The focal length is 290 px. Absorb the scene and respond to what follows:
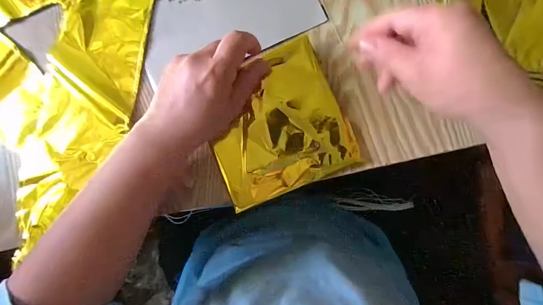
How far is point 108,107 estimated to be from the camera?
12.32 inches

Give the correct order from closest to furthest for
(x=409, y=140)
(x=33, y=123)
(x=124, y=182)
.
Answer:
1. (x=124, y=182)
2. (x=409, y=140)
3. (x=33, y=123)

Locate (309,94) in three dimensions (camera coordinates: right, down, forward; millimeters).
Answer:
(38, -58, 286)

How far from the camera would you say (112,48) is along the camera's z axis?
1.006 ft

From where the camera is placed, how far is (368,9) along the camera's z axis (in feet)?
0.955

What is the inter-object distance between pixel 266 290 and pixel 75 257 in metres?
0.165

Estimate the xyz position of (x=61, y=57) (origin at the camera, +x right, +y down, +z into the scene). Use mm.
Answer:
(-229, -105, 313)

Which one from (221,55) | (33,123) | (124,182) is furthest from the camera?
(33,123)

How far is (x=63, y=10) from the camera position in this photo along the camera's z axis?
0.315 meters

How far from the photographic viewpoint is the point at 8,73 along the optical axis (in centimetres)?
30.9

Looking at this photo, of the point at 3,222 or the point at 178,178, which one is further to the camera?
the point at 3,222

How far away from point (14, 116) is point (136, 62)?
0.153m

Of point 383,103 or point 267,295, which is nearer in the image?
point 267,295

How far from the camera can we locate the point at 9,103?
31.4 cm

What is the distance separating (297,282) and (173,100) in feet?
0.671

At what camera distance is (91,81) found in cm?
31.1

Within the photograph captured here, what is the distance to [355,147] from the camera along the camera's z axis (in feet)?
0.942

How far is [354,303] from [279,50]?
0.779 ft

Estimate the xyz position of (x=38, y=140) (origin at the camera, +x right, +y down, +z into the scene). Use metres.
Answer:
(-0.264, -0.013, 0.324)

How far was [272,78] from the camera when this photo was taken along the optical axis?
285 mm

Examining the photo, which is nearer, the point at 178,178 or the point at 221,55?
the point at 221,55

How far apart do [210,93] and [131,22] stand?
0.497 feet

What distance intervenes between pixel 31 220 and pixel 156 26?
0.253 meters
